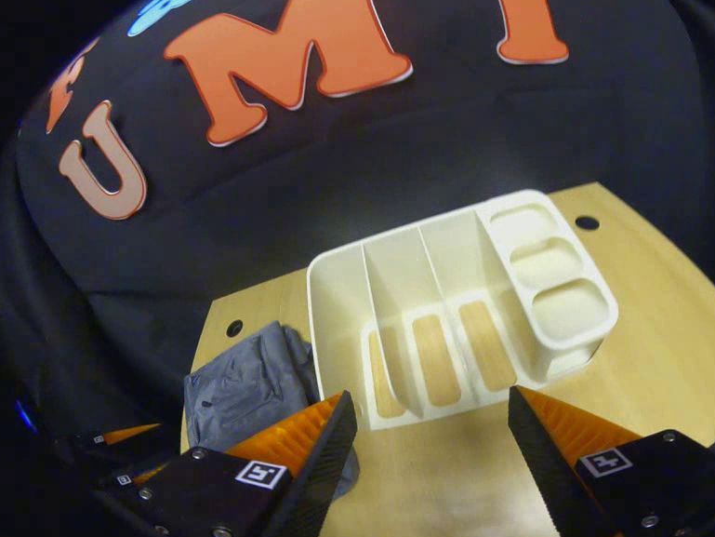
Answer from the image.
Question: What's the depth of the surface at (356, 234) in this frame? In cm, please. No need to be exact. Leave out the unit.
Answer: 66

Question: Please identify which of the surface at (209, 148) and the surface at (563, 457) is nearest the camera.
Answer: surface at (563, 457)

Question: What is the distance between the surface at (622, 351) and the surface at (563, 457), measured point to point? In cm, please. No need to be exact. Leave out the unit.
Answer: 39

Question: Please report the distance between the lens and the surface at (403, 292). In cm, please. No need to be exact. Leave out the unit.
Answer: 48

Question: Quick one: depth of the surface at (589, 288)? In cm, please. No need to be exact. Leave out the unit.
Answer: 25

